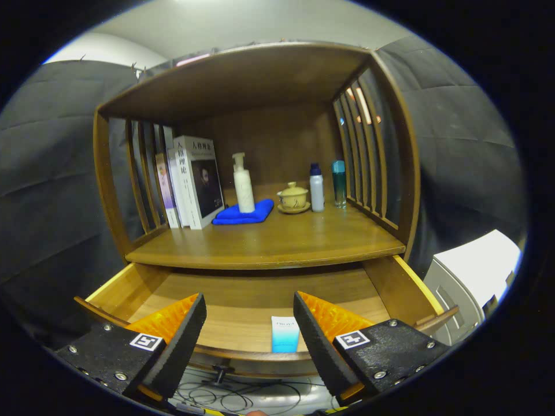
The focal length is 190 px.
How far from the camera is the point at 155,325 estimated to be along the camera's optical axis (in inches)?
2.91

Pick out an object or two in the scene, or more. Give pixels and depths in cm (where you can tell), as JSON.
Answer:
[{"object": "folded blue cloth", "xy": [238, 217], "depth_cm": 45.7}, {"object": "white box", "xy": [474, 271]}, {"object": "teal bottle", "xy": [338, 182], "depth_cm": 48.3}, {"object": "small yellowish lidded cup", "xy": [293, 198], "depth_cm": 46.6}, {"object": "white pump bottle", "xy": [243, 184], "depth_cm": 48.5}, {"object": "small tube", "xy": [285, 335]}]

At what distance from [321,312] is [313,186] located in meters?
0.39

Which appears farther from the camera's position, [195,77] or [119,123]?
[119,123]

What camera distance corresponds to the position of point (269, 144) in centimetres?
54.1

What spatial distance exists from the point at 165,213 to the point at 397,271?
55.3 cm

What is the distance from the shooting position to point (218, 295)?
12.67 inches

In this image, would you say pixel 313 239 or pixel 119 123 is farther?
pixel 119 123

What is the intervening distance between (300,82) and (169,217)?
522 mm

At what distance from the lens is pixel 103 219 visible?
67.0cm

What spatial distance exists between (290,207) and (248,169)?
0.658 ft

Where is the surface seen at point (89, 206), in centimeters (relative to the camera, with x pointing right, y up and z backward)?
(-90.9, 2.3, -58.2)

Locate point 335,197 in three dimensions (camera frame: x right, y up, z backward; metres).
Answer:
(0.160, 0.032, -0.503)

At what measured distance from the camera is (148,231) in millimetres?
383

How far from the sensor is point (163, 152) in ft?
1.43

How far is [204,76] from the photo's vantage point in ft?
0.83

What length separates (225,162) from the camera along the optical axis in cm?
55.8

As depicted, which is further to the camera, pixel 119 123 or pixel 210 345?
pixel 119 123
